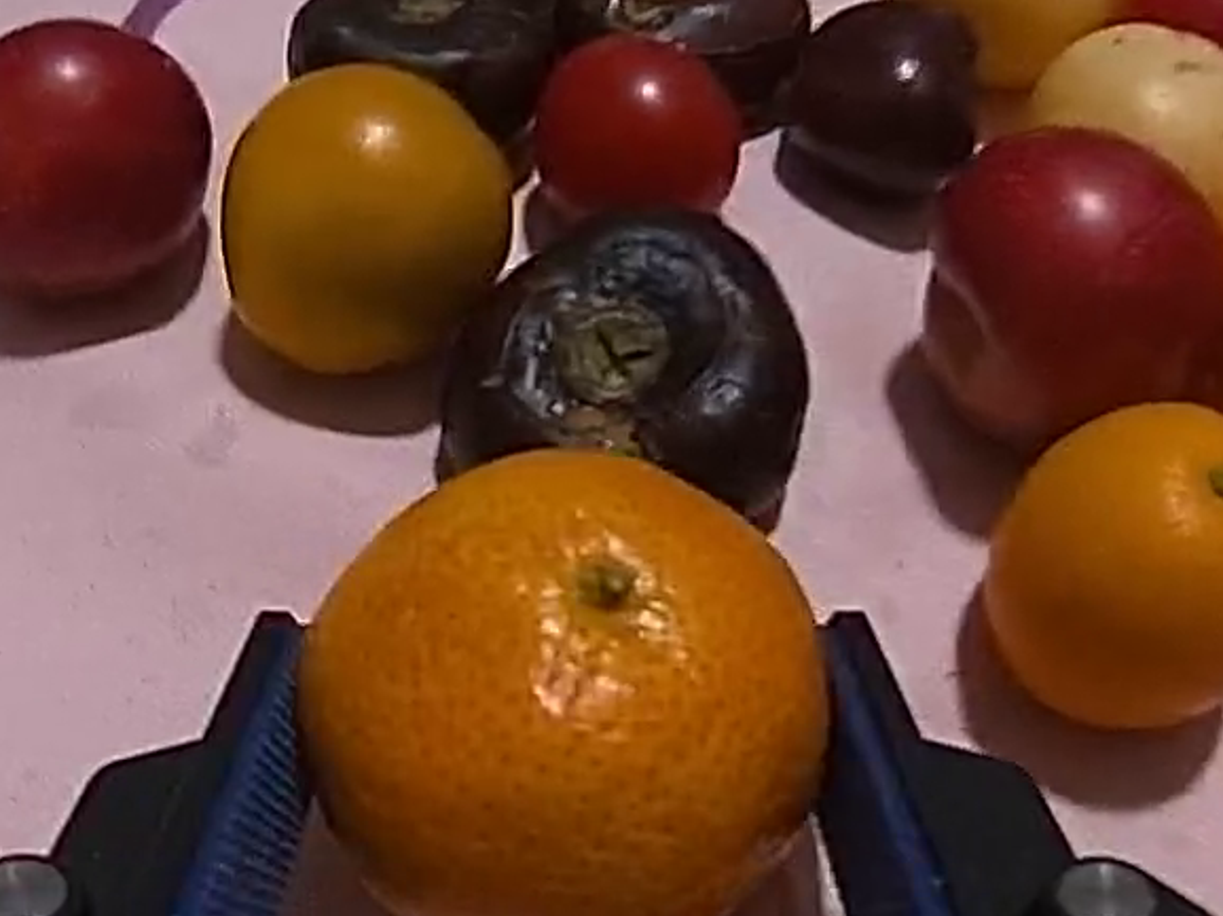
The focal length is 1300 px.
**To put the small orange located at (1145,561) where the large orange located at (557,694) is, should it go right or left in the photo?**
Left.

**Would a person carrying the small orange located at (1145,561) over to the dark wrinkled fruit located at (640,333) have to move it toward the right or the left side of the photo?**
Left.

**To get the large orange located at (557,694) over to the dark wrinkled fruit located at (640,333), would it have to move closer to the camera or farther from the camera?**
Farther.

**Is the large orange located at (557,694) narrow enough to fit between gripper fingers opened all the way to 2cm? Reply YES or NO.**
NO.

